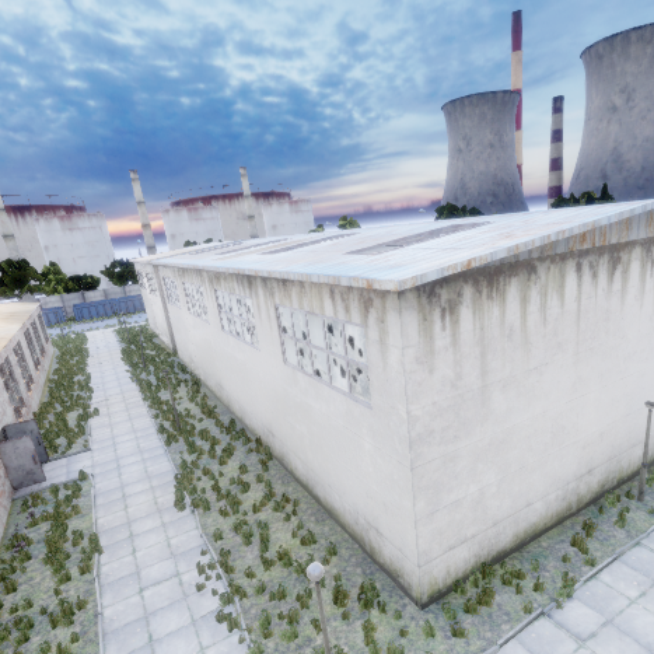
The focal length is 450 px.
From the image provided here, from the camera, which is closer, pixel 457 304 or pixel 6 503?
pixel 457 304

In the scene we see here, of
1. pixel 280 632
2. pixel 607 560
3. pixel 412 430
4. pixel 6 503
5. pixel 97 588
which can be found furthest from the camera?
pixel 6 503

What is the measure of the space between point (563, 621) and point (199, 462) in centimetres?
1509

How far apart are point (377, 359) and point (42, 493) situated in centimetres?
1677

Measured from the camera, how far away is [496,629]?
9.36 m

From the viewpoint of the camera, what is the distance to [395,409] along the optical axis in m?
9.50

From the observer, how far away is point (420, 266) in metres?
8.82

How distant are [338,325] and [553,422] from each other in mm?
28696

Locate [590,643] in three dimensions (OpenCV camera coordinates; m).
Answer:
(5.69, 6.84, 8.60)

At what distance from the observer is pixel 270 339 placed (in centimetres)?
1607

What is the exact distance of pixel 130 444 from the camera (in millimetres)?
22548

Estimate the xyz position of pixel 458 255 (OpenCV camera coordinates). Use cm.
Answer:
(273, -143, 919)

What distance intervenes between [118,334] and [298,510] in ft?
146

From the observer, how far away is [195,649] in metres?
10.2

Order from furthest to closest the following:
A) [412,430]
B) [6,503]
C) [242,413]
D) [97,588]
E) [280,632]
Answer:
1. [242,413]
2. [6,503]
3. [97,588]
4. [280,632]
5. [412,430]

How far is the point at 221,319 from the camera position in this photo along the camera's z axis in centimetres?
2231

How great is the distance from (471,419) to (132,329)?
5305 cm

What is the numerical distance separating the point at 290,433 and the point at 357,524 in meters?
4.76

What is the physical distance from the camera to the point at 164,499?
55.9 ft

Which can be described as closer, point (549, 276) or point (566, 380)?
point (549, 276)

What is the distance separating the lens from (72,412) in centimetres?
2860

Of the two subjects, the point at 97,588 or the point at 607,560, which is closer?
the point at 607,560

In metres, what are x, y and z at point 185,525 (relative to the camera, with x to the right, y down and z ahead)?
(-4.79, 6.84, 15.13)
